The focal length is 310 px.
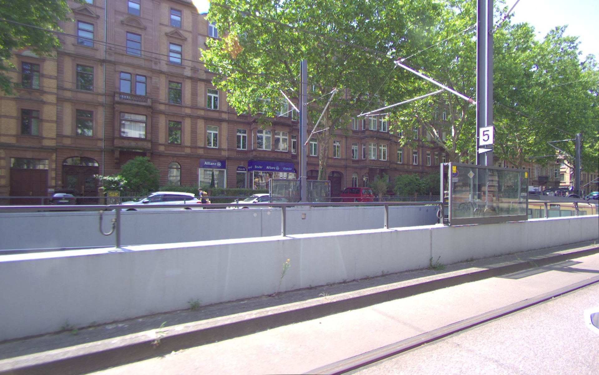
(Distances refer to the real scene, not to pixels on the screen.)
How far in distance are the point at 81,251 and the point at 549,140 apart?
4586 centimetres

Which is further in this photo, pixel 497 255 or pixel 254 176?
pixel 254 176

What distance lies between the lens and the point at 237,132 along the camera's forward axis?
1284 inches

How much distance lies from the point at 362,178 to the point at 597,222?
3185 centimetres

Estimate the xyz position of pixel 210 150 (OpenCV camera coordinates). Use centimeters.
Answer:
(-925, -382, 3115)

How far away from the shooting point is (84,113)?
94.8 feet

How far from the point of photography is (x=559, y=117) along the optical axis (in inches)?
1595

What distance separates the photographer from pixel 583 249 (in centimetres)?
813

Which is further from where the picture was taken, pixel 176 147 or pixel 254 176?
pixel 254 176

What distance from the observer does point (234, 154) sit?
32307mm

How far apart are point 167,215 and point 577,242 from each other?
12650 mm

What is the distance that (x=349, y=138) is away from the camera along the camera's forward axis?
132 feet

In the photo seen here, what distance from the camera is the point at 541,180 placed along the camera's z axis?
67.3 metres

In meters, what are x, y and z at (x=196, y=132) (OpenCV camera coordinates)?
(-10.50, -5.42, 30.54)

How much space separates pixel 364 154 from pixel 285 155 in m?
11.8

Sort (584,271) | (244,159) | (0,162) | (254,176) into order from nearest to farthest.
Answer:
(584,271) < (0,162) < (244,159) < (254,176)

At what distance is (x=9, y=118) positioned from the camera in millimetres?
23343

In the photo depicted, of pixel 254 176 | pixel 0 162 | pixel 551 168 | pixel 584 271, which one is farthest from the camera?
pixel 551 168

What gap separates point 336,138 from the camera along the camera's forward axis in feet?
136

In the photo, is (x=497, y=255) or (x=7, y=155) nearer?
(x=497, y=255)

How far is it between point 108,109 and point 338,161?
83.2ft

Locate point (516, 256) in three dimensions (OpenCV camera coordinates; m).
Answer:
(4.59, 1.37, 6.56)

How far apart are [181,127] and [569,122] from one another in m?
45.1
